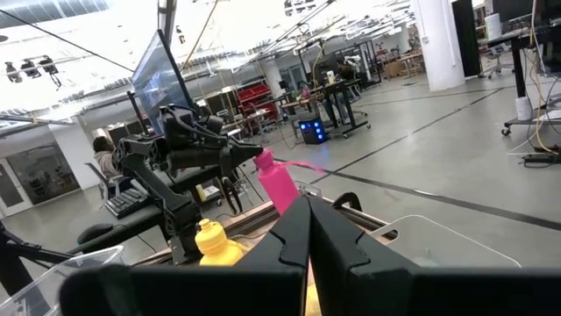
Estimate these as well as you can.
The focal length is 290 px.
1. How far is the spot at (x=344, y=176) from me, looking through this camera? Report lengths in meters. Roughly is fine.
3.47 m
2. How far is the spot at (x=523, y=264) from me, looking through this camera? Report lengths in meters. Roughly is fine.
1.46 m
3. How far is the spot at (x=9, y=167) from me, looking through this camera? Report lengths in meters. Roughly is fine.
5.13 m
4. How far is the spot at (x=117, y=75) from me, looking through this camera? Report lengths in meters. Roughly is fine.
5.40 m
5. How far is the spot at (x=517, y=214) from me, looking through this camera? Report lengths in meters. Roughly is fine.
1.83 m
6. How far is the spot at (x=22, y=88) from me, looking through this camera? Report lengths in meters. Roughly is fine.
4.89 m
